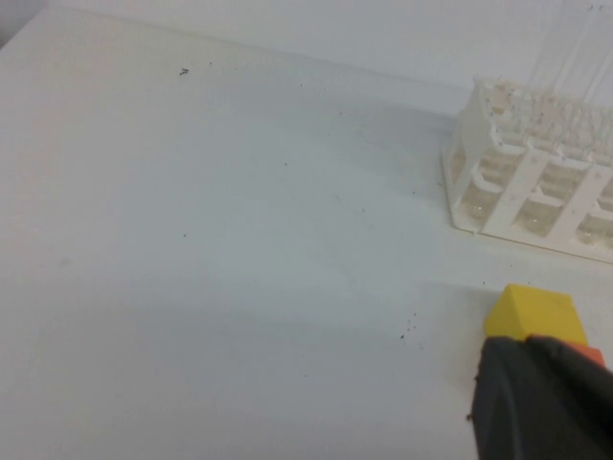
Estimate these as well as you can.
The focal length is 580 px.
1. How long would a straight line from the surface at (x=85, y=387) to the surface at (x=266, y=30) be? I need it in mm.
roughly 479mm
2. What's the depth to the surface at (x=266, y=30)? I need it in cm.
I'd say 63.8cm.
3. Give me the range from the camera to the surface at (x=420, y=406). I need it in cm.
Maybe 28.8cm.
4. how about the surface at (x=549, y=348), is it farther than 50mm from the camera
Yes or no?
Yes
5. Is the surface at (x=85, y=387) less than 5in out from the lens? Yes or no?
No
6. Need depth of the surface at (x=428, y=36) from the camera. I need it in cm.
Somewhere near 62.1cm.
